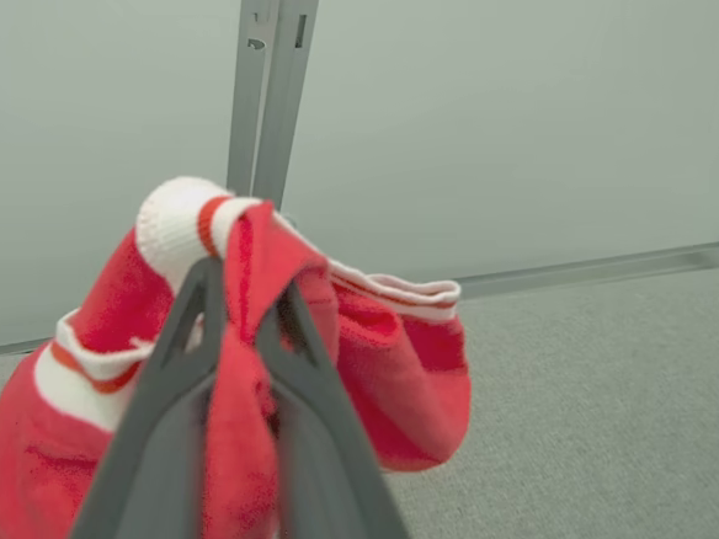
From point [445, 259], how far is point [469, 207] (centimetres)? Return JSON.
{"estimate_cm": 9.8}

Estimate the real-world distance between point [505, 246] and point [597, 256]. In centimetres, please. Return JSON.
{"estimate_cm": 21.9}

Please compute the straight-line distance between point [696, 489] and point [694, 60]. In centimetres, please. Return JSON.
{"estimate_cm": 65.4}

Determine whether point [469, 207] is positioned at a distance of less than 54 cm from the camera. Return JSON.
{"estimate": false}

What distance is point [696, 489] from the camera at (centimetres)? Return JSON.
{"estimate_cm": 43.4}

